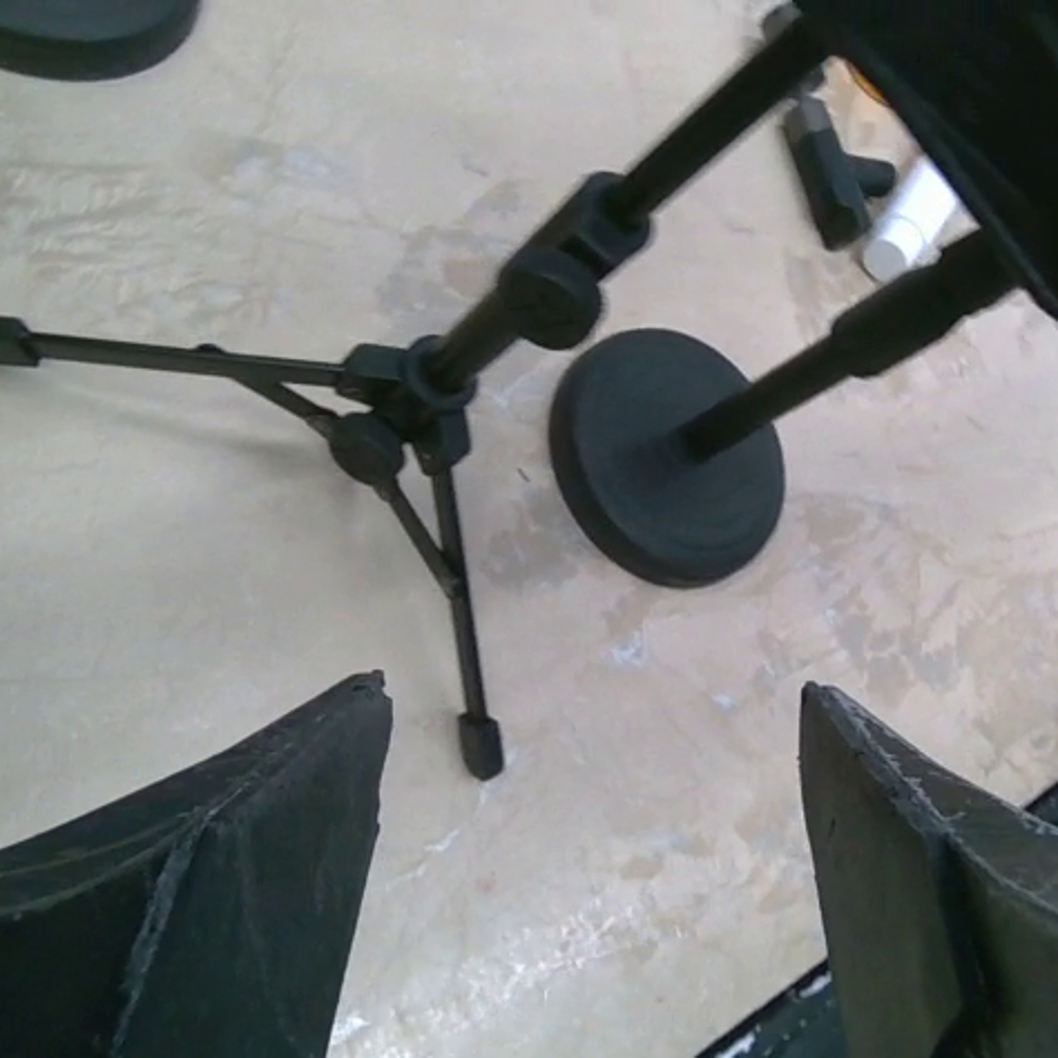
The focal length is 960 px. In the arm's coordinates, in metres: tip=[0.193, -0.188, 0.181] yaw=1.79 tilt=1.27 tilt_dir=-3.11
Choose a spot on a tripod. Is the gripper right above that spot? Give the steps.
Tripod: pixel (668, 451)
Going straight down, the gripper lands at: (300, 804)
Gap right in the picture ≈ 0.119 m
Gap up in the picture ≈ 0.142 m
Picture right, in the arm's axes = (cos(yaw), sin(yaw)) = (cos(1.79), sin(1.79)) = (-0.217, 0.976)
Picture up, in the arm's axes = (-sin(yaw), cos(yaw)) = (-0.976, -0.217)
Move = gap right * picture right + gap up * picture up = 0.119 * (-0.217, 0.976) + 0.142 * (-0.976, -0.217) = (-0.164, 0.085) m
Target = tip + move = (0.193, -0.188) + (-0.164, 0.085) = (0.029, -0.103) m
Length of the move = sqrt((-0.164)^2 + 0.085^2) = 0.185 m
Lined up (within 0.02 m)? 0.185 >= 0.02, so no
